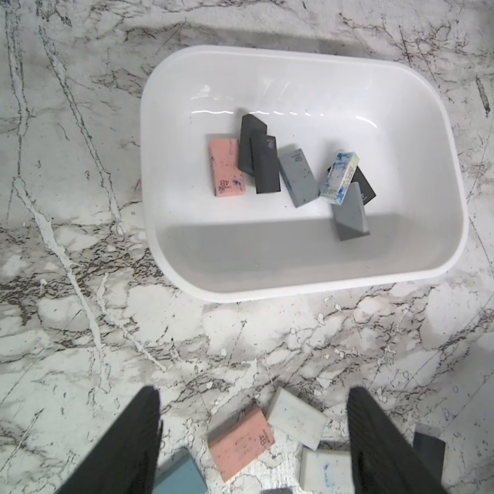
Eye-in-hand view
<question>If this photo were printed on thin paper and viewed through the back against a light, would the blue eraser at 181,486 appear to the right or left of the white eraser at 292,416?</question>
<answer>right</answer>
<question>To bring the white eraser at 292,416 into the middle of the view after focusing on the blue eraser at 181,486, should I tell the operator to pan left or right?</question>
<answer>right</answer>
